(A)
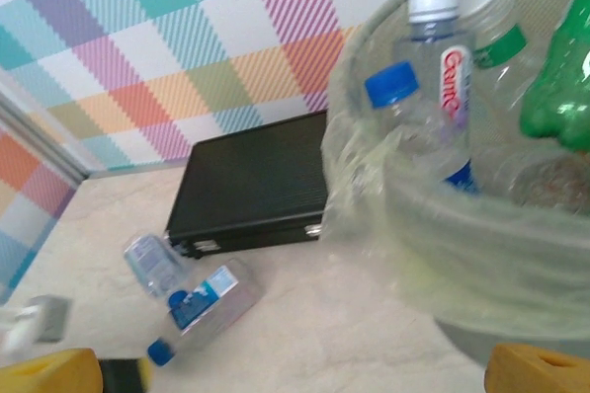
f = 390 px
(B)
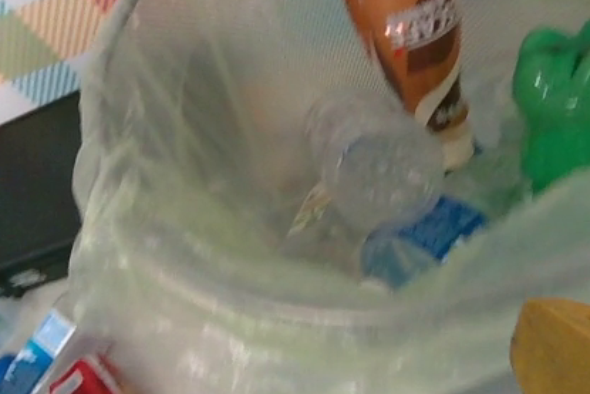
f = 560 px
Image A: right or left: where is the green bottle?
right
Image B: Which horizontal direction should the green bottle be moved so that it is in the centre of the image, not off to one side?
left
